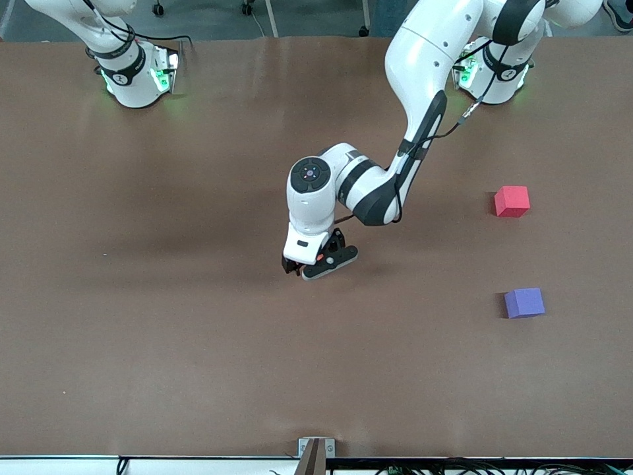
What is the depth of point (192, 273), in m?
1.116
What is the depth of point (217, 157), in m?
1.233
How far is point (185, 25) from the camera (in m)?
2.464
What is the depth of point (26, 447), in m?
0.971
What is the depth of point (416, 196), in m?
1.177
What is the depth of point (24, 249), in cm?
114.1
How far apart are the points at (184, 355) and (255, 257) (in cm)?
29.2
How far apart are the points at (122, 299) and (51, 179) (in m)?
0.422
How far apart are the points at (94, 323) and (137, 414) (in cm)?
24.8
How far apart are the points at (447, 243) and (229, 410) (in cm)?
67.3
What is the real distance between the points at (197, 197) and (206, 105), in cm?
29.6
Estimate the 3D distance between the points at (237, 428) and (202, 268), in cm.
39.4
